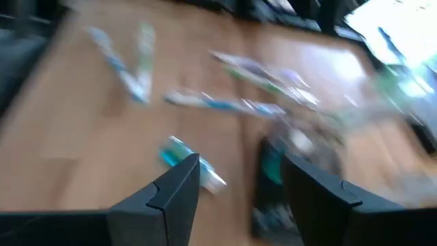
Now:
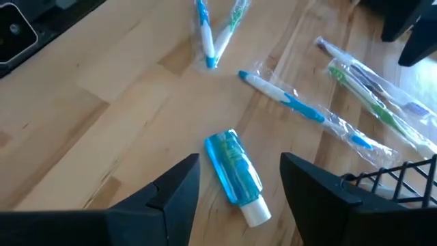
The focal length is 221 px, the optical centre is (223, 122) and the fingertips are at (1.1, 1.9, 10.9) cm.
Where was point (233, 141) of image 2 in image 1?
[177, 143]
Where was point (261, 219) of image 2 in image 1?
[220, 186]
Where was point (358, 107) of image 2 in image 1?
[254, 88]
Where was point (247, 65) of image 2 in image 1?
[168, 90]
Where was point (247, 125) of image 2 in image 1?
[183, 129]
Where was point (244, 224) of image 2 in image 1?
[209, 194]
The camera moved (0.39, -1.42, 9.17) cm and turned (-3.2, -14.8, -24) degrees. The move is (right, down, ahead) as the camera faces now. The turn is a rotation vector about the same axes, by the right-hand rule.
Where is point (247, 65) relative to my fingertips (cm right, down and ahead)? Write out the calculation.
In image 1: (168, 90)
Lens distortion: small
With the camera's turn undone = (168, 90) rotated by (3.2, 14.8, 24) degrees = (244, 71)
Disparity in y = 71 − 65 = 6 px, too small to triangulate
Depth ≈ 27.6 cm
Right of the camera = (x − centre x) × depth / focal length = (247 − 223) × 27.6 / 221 = 3.0 cm
Down from the camera = (y − centre y) × depth / focal length = (65 − 122) × 27.6 / 221 = -7.1 cm
Offset = (right, down, depth) − fingertips = (3.0, -7.1, 27.6) − (1.1, 1.9, 10.9) = (1.9, -9.0, 16.7) cm
Would the fingertips close on that exact spot? no
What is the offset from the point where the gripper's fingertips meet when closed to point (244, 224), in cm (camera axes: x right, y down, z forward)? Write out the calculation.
In image 1: (209, 194)
Lens distortion: small
With the camera's turn undone = (209, 194) rotated by (3.2, 14.8, 24) degrees = (239, 181)
Disparity in y = 181 − 224 = -43 px
Pixels from centre = 181 − 122 = 59 px
Depth = (focal length × move down − pixels from centre × move ahead) / disparity = (221 × (-1.42) − 59 × 9.17) / (-43) = (-313.82 − 541.03) / (-43) = -854.85 / (-43) = 19.9 cm
Right of the camera = (x − centre x) × depth / focal length = (244 − 223) × 19.9 / 221 = 1.9 cm
Down from the camera = (y − centre y) × depth / focal length = (224 − 122) × 19.9 / 221 = 9.2 cm
Offset = (right, down, depth) − fingertips = (1.9, 9.2, 19.9) − (1.1, 1.9, 10.9) = (0.8, 7.3, 9.0) cm
Would the fingertips close on that exact spot? no
